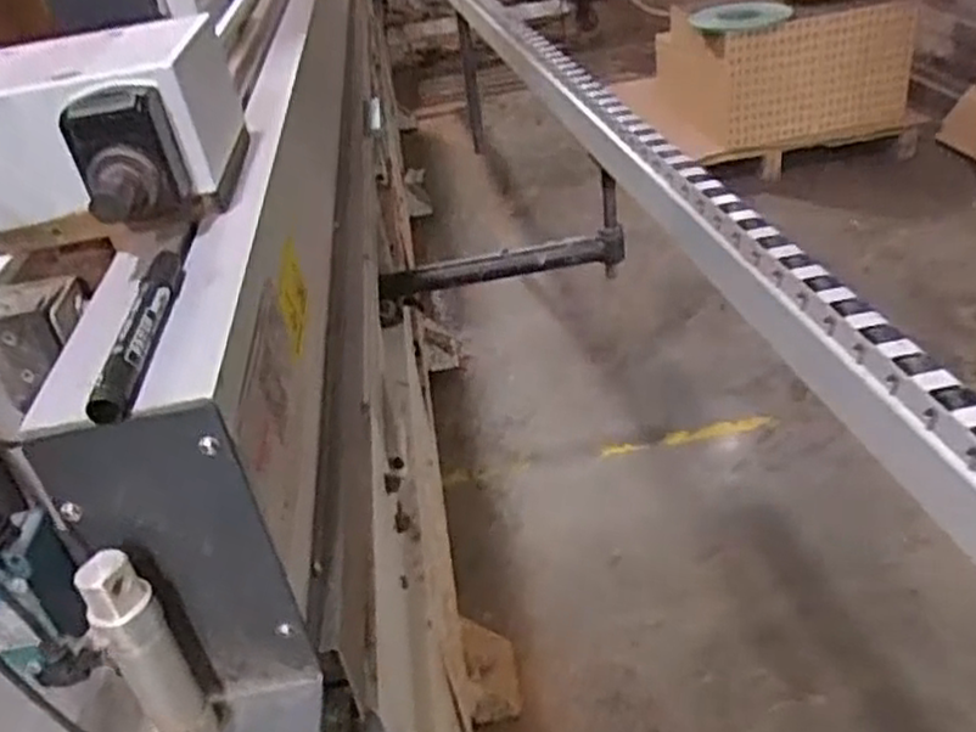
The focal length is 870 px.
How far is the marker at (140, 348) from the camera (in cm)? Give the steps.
Edge pixels: (174, 252), (100, 425)
Real size parallel to the image plane ≈ 8.6 cm
Size in pixels = √((174 − 100)² + (425 − 252)²) = 188 px
Depth = focal length × real size ÷ size in pixels = 870 × 8.6 ÷ 188 = 39.8 cm
